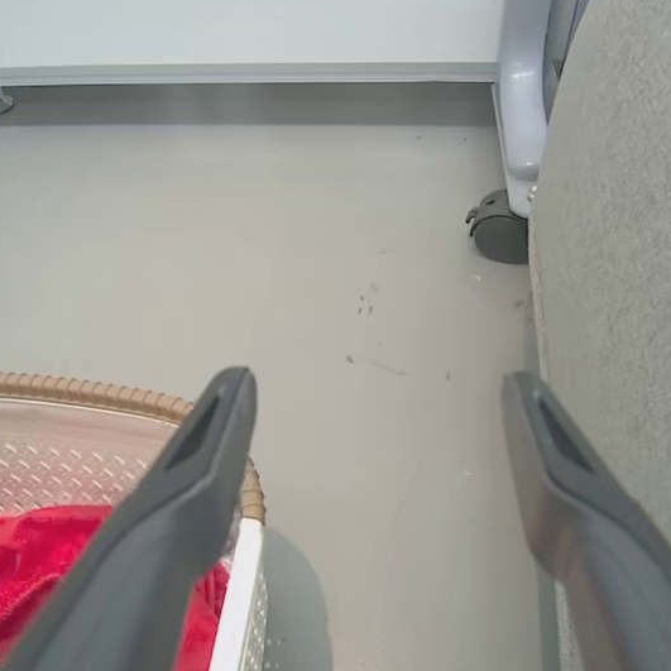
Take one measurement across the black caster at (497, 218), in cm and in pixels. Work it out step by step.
Physical span ≈ 5.8 cm
Edges: (497, 191), (497, 260)
Span in pixels = 260 - 191 = 69 px
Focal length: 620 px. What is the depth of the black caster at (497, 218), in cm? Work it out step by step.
Depth = focal length × physical span / span in pixels = 620 × 5.8 / 69 = 52.1 cm
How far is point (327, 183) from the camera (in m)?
0.609
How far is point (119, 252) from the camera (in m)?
0.571
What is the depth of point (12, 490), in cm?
36.2
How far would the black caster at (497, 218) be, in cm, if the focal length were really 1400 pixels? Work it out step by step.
Depth = focal length × physical span / span in pixels = 1400 × 5.8 / 69 = 117.7 cm
